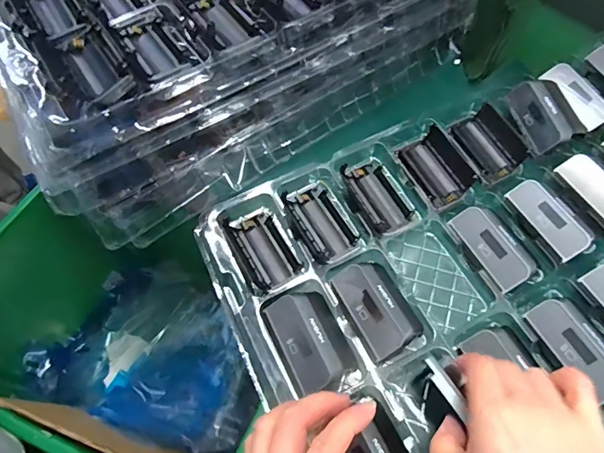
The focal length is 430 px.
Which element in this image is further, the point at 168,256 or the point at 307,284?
the point at 168,256

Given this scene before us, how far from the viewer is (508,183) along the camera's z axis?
394 mm

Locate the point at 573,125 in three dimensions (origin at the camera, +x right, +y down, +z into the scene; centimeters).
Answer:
(25.3, -9.5, 39.3)

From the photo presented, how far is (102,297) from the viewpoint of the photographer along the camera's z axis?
0.797 m

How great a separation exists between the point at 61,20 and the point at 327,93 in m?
0.232

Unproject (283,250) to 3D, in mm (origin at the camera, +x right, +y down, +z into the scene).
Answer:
(-16, 21, 376)

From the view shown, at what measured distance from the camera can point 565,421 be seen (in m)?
0.224

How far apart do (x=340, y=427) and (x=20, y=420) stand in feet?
1.274

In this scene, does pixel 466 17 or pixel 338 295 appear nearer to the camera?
pixel 338 295

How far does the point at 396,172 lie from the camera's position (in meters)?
0.403

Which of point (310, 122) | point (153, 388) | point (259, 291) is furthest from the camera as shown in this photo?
point (153, 388)

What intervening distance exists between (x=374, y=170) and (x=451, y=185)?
0.072m

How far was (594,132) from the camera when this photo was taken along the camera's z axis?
40.3 cm

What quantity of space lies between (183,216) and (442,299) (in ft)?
0.834

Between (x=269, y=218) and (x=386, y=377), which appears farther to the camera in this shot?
(x=269, y=218)

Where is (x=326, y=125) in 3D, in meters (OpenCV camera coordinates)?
(0.025, -0.103, 0.437)

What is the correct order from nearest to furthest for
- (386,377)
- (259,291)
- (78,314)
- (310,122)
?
(386,377) < (259,291) < (310,122) < (78,314)

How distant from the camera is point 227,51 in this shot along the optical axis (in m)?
0.335

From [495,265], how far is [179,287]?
577 millimetres

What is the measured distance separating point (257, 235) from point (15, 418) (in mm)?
325

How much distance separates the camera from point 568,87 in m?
0.421

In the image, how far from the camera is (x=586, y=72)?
0.453 metres

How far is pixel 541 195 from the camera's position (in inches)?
14.36
